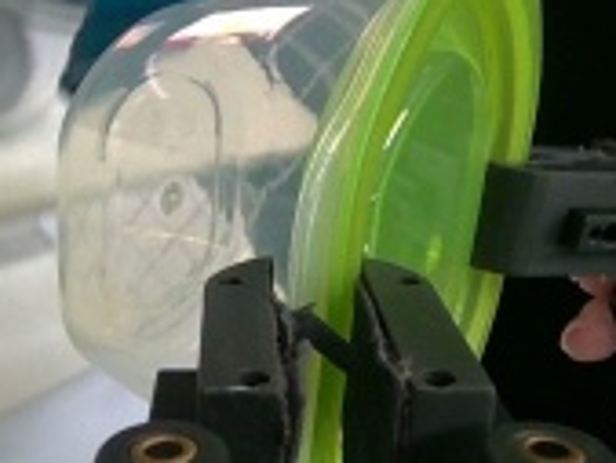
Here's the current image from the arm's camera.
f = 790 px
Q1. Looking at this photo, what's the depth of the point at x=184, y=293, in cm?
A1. 16.1

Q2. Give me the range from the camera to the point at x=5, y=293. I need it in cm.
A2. 41.9

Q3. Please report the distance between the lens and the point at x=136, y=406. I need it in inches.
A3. 17.6

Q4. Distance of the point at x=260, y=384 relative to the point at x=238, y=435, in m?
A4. 0.006

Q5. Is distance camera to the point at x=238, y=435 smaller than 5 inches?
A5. yes

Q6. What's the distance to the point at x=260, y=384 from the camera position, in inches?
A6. 3.2

